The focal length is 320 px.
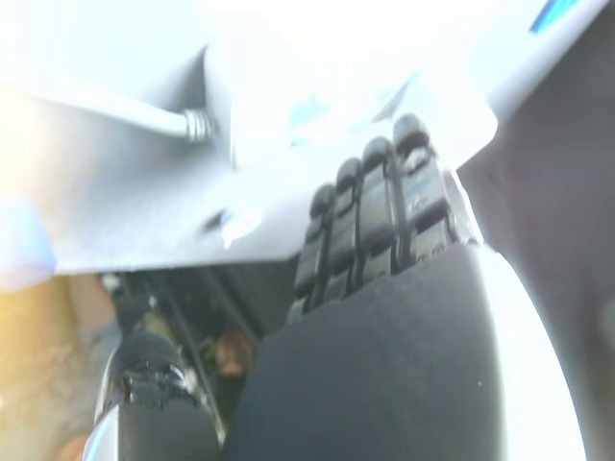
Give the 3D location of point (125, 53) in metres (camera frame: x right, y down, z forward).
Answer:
(-0.086, -0.081, 0.131)

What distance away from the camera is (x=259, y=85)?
0.499 feet

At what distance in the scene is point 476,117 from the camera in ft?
0.714

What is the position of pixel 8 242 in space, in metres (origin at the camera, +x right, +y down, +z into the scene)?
(-0.157, -0.001, 0.151)

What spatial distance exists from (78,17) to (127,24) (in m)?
0.017

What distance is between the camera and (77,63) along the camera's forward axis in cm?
12.3

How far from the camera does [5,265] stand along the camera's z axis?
147 mm

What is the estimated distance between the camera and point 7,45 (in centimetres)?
10.3

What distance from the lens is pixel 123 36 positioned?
4.91 inches

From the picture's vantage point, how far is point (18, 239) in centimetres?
15.5

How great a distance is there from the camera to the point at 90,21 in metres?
0.113

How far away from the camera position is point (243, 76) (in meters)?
0.148

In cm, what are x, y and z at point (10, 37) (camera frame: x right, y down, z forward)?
(-10.8, -7.0, 10.2)
